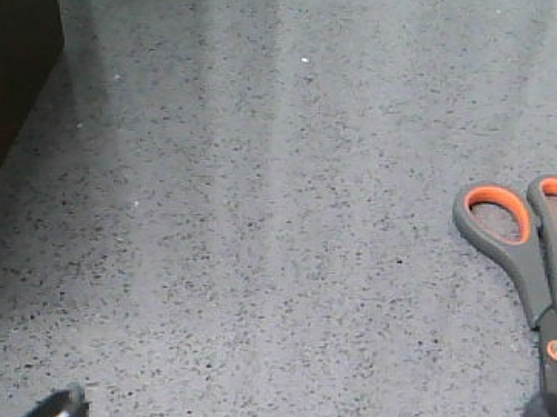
<question>How far is pixel 42,354 from pixel 325,319? Use centimeters. Tell me briefly.</question>
<answer>The real-world distance between pixel 42,354 and pixel 325,319 is approximately 12.1 cm.</answer>
<question>I'm trying to tell which is farther from the camera, pixel 316,180 or pixel 42,379. Tell me briefly.</question>
<answer>Of the pair pixel 316,180 and pixel 42,379, the one farther out is pixel 316,180.</answer>
<question>How far into the scene is pixel 419,374, counting from the camera? Use centimeters. Tell me briefly.</question>
<answer>Seen from the camera, pixel 419,374 lies at a depth of 31.9 cm.</answer>
